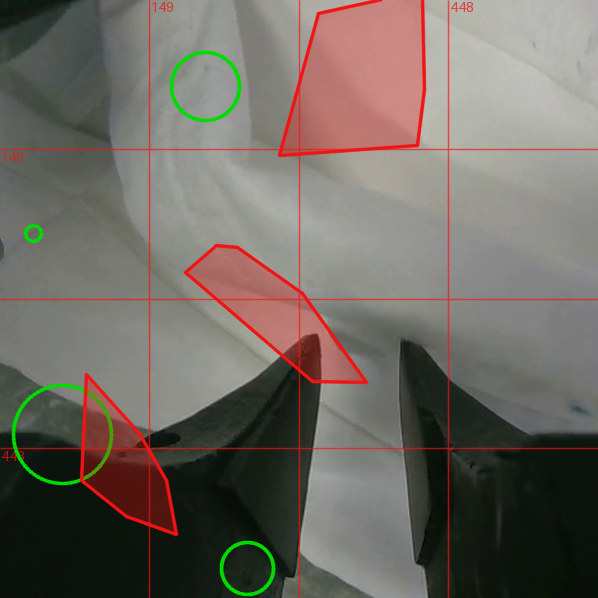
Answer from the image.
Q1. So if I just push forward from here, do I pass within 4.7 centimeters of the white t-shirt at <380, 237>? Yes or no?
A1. yes

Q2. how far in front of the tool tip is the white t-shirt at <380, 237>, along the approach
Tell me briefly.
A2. Approximately 1.6 centimeters.

